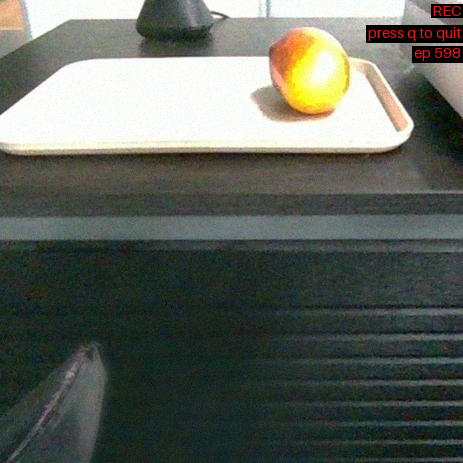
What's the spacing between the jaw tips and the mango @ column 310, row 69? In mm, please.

338 millimetres.

